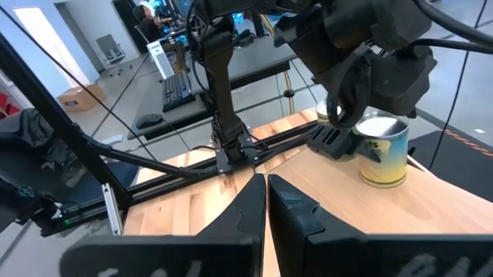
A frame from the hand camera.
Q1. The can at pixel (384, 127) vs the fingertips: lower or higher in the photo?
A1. higher

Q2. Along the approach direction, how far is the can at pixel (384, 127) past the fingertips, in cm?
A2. 23.1 centimeters

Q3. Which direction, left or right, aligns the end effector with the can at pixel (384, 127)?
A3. right

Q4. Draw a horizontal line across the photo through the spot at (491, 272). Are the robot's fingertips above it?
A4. yes

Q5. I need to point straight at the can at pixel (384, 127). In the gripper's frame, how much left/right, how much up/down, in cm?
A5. right by 18.3 centimeters, down by 4.8 centimeters

